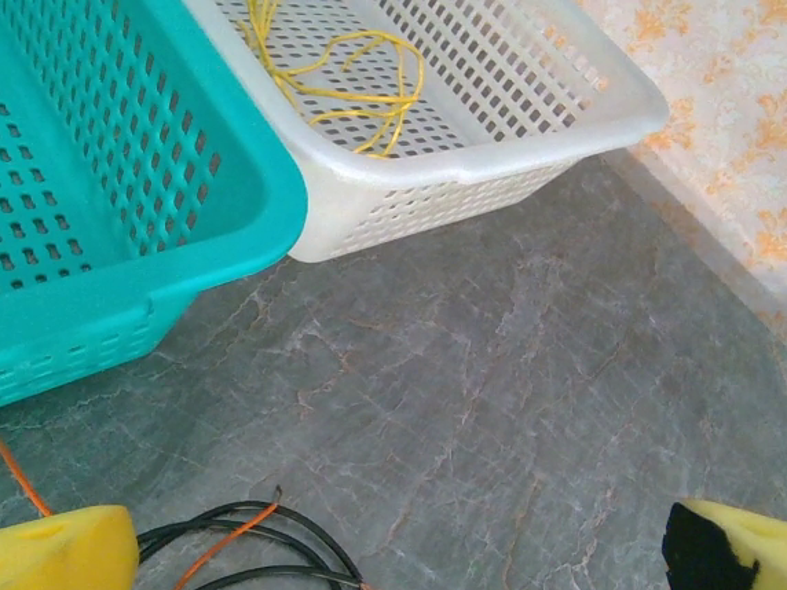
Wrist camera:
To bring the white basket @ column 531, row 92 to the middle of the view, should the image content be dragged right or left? left
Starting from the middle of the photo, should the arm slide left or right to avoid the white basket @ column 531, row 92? left
